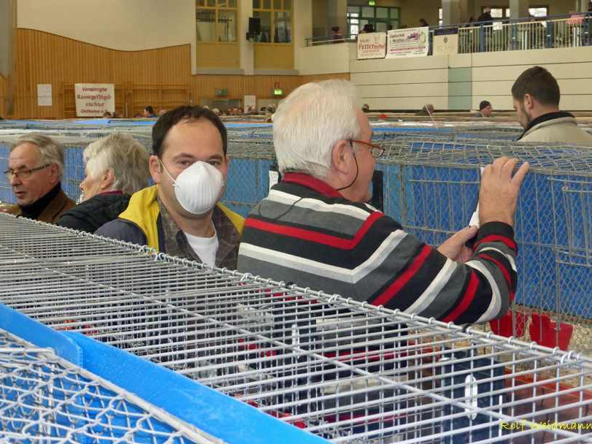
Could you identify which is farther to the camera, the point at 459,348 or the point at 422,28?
the point at 422,28

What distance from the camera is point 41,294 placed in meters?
1.25

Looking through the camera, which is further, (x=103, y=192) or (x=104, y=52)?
(x=104, y=52)

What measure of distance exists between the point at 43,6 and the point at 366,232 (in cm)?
2347

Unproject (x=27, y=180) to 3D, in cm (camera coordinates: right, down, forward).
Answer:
(-150, -23, 395)

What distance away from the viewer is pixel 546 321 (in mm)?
3754

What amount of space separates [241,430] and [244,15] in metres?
26.3

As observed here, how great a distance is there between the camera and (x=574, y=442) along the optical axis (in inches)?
30.6

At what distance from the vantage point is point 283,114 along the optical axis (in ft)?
6.50

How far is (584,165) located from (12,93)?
66.3 ft

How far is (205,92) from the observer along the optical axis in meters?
25.4

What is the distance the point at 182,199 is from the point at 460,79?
775 inches

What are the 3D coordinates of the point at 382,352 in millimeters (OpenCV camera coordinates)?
(119, 180, 983)

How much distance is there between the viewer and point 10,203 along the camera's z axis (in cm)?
612

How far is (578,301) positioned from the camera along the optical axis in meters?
3.78

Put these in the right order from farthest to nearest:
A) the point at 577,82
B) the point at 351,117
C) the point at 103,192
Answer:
the point at 577,82
the point at 103,192
the point at 351,117

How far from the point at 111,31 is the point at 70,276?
23948 millimetres

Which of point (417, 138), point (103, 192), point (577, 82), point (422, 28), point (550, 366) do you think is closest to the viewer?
point (550, 366)

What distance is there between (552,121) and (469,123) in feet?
10.3

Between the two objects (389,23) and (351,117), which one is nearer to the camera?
(351,117)

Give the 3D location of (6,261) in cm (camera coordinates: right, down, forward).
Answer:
(-63, 9, 156)

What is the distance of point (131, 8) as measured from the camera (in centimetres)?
2367

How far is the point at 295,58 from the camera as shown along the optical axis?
26.9 m
